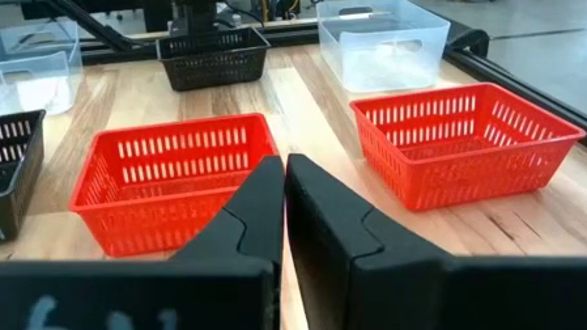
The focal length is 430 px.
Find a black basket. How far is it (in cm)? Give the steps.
Location: (209, 59)
Opposite edges: (164, 65), (265, 51)
Size in the image = √((265 − 164)² + (65 − 51)²) = 102 px
Actual size ≈ 14.1 cm
Distance = focal length × actual size / size in the image = 430 × 14.1 / 102 = 59.4 cm
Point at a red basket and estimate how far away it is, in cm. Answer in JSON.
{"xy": [437, 163], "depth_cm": 31.2}
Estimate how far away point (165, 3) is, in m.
1.146
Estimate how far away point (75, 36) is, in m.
0.747
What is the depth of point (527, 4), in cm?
412.7
